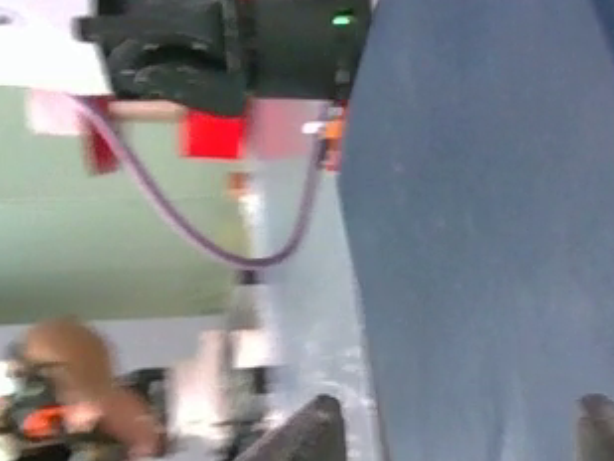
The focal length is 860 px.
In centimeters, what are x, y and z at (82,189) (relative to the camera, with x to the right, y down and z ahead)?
(-43.9, -7.7, 183.4)

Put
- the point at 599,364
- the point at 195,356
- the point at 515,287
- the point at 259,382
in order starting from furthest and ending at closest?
the point at 195,356 > the point at 259,382 > the point at 515,287 > the point at 599,364

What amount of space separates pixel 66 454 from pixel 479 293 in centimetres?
109.9

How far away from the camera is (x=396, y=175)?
26.1 centimetres

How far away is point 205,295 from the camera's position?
2.256 metres

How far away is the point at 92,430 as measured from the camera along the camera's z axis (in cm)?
114.2

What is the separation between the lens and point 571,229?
0.157 m

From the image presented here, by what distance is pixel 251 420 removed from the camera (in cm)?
102.8

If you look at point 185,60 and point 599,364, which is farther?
point 185,60

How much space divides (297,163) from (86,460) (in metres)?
0.631

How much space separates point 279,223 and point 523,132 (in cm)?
66.8

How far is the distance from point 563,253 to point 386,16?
130 mm

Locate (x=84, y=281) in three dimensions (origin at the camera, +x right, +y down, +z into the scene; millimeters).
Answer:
(-505, 123, 2104)

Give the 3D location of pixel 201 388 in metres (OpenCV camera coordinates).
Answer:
(-0.137, 0.213, 1.174)

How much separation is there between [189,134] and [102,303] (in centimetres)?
129.1

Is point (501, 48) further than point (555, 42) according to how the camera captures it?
Yes

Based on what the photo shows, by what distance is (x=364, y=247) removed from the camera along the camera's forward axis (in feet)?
0.982

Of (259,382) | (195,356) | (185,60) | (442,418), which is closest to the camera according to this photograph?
(442,418)

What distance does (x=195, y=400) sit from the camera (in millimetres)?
1169

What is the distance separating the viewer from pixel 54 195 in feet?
6.015

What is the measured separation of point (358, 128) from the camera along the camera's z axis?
303mm

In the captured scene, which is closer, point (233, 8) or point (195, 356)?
point (233, 8)

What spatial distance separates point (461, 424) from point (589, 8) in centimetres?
11.0
